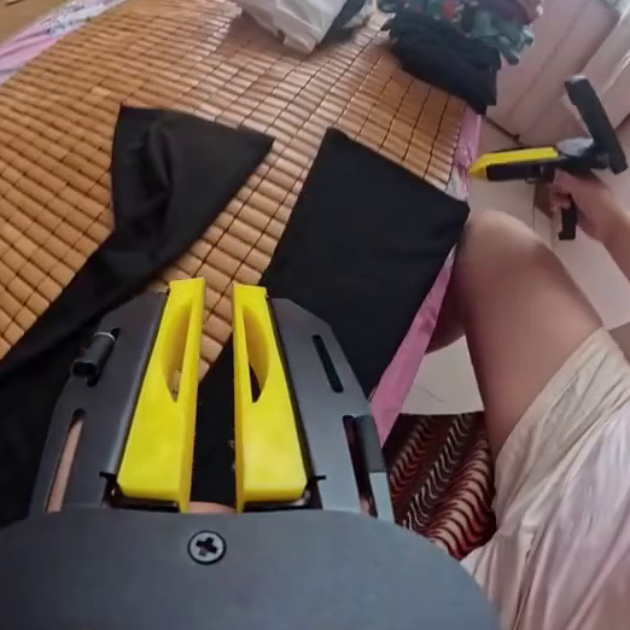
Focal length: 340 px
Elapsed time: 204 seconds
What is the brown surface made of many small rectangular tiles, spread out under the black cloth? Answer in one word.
Mat
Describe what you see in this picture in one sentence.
A gripper with yellow-lined jaws is held over black fabric laid on a brown tiled mat, while a person beside it holds another black and yellow gripper.
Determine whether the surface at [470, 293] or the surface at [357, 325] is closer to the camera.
the surface at [357, 325]
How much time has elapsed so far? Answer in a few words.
204 seconds
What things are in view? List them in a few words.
Black clothing, brown mat, folded clothes, white bag, two grippers, person's leg and hand
